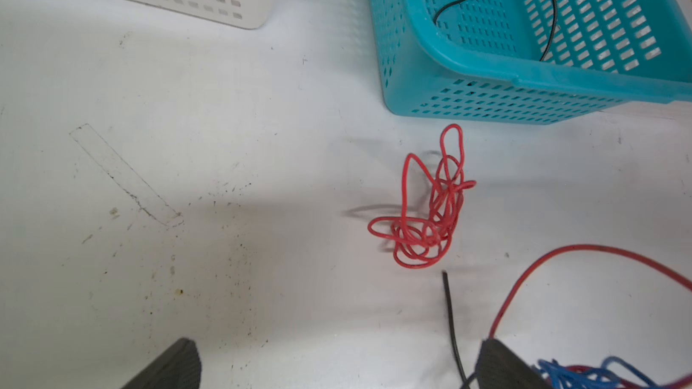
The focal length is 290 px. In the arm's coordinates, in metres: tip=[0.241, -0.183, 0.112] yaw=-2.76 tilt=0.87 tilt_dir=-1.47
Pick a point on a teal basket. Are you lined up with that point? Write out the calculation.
Teal basket: pixel (463, 68)
Spot straight below the gripper: (291, 331)
Gap right in the picture ≈ 0.065 m
Gap up in the picture ≈ 0.122 m
Picture right, in the arm's axes = (cos(yaw), sin(yaw)) = (cos(-2.76), sin(-2.76)) = (-0.928, -0.372)
Picture up, in the arm's axes = (-sin(yaw), cos(yaw)) = (0.372, -0.928)
Move = gap right × picture right + gap up × picture up = 0.065 × (-0.928, -0.372) + 0.122 × (0.372, -0.928) = (-0.015, -0.137) m
Target = tip + move = (0.241, -0.183) + (-0.015, -0.137) = (0.226, -0.320) m
Length of the move = √((-0.015)² + (-0.137)²) = 0.138 m
Lined up (within 0.02 m)? 0.138 ≥ 0.02, so no
